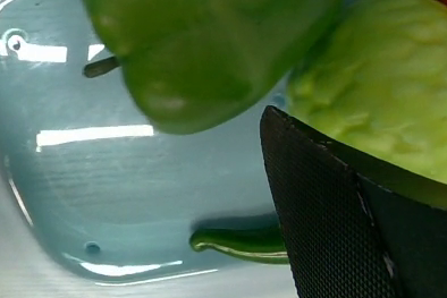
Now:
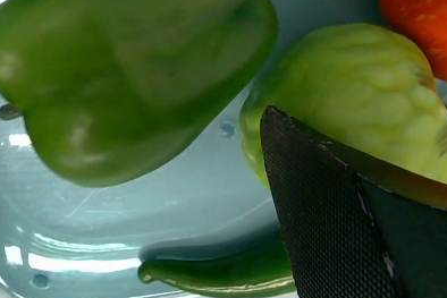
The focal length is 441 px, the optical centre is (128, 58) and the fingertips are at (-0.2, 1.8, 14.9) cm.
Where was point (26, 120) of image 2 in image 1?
[125, 67]
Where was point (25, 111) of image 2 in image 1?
[127, 57]
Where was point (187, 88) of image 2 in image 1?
[271, 39]
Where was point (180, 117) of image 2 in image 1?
[264, 64]
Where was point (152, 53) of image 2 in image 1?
[242, 6]
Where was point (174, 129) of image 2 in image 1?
[258, 76]
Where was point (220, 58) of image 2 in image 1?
[298, 13]
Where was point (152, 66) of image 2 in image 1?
[242, 16]
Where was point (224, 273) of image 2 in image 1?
[274, 240]
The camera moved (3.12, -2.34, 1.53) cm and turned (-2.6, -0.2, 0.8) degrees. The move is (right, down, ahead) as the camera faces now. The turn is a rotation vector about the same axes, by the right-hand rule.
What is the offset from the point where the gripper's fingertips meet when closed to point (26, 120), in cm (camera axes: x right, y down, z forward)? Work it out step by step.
Same point in image 1: (125, 67)
Lens distortion: small
With the camera's turn undone = (125, 67) rotated by (2.6, 0.2, -0.8) degrees = (127, 47)
Parallax in x = 127 − 26 = 101 px
Pixels from centre = 127 − 128 = -1 px
Depth = (focal length × move right − pixels from centre × move ahead) ÷ parallax = (441 × 3.12 − (-1) × 1.53) ÷ 101 = (1375.92 − (-1.53)) ÷ 101 = 1377.45 ÷ 101 = 13.6 cm
Right of the camera = (x − centre x) × depth ÷ focal length = (26 − 128) × 13.6 ÷ 441 = -3.1 cm
Down from the camera = (y − centre y) × depth ÷ focal length = (120 − 58) × 13.6 ÷ 441 = 1.9 cm
From the fingertips = (right, down, depth) − fingertips = (-3.1, 1.9, 13.6) − (-0.2, 1.8, 14.9) = (-2.9, 0.1, -1.3) cm
Between the fingers? maybe
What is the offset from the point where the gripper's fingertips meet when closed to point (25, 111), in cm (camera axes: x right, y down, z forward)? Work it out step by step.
Same point in image 1: (127, 57)
Lens distortion: small
With the camera's turn undone = (127, 57) rotated by (2.6, 0.2, -0.8) degrees = (128, 37)
Parallax in x = 128 − 25 = 103 px
Pixels from centre = 128 − 128 = 0 px
Depth = (focal length × move right − pixels from centre × move ahead) ÷ parallax = (441 × 3.12 − 0 × 1.53) ÷ 103 = (1375.92 − 0) ÷ 103 = 1375.92 ÷ 103 = 13.4 cm
Right of the camera = (x − centre x) × depth ÷ focal length = (25 − 128) × 13.4 ÷ 441 = -3.1 cm
Down from the camera = (y − centre y) × depth ÷ focal length = (111 − 58) × 13.4 ÷ 441 = 1.6 cm
From the fingertips = (right, down, depth) − fingertips = (-3.1, 1.6, 13.4) − (-0.2, 1.8, 14.9) = (-2.9, -0.2, -1.5) cm
Between the fingers? maybe
